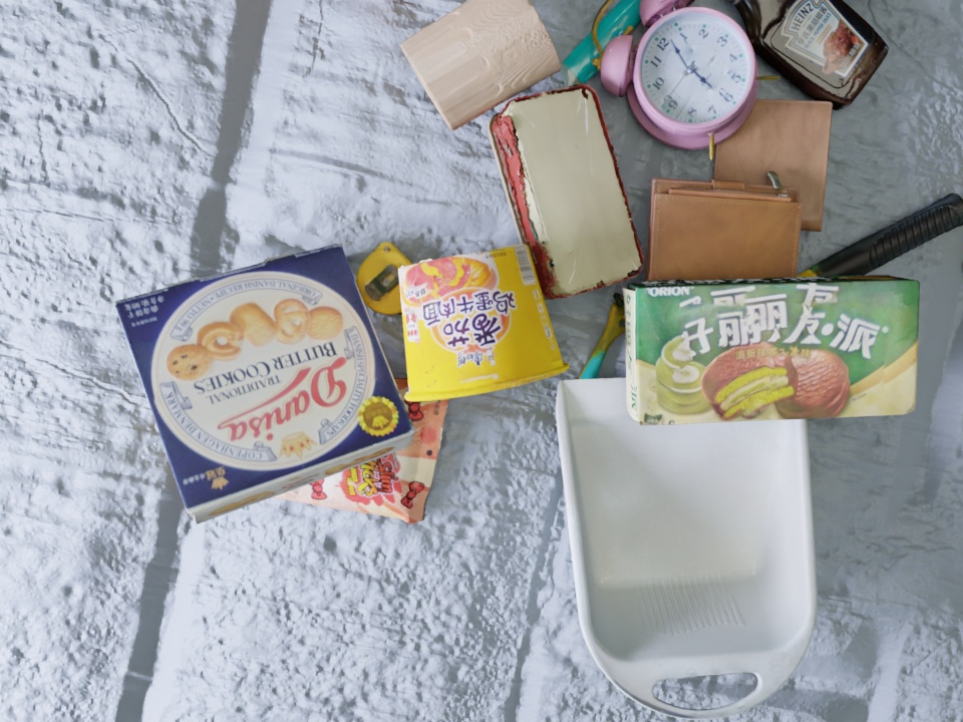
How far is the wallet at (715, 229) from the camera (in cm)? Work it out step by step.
Endpoints: (649, 229), (800, 232)
Physical size ≈ 13.0 cm
Size in the image = √((800 - 649)² + (232 - 229)²) = 151 px
Focal length ≈ 920 px
Depth = focal length × physical size / size in the image = 920 × 13.0 / 151 = 79.2 cm
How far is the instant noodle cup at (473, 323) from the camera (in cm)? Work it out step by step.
Endpoints: (406, 393), (568, 367)
Physical size ≈ 13.5 cm
Size in the image = √((568 - 406)² + (393 - 367)²) = 164 px
Depth = focal length × physical size / size in the image = 920 × 13.5 / 164 = 75.7 cm
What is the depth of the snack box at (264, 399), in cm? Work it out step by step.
Endpoints: (152, 415), (377, 335)
Physical size ≈ 19.2 cm
Size in the image = √((377 - 152)² + (415 - 335)²) = 239 px
Depth = focal length × physical size / size in the image = 920 × 19.2 / 239 = 73.9 cm
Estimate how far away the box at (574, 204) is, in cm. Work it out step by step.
Endpoints: (536, 93), (594, 290)
Physical size ≈ 17.3 cm
Size in the image = √((594 - 536)² + (290 - 93)²) = 205 px
Depth = focal length × physical size / size in the image = 920 × 17.3 / 205 = 77.6 cm
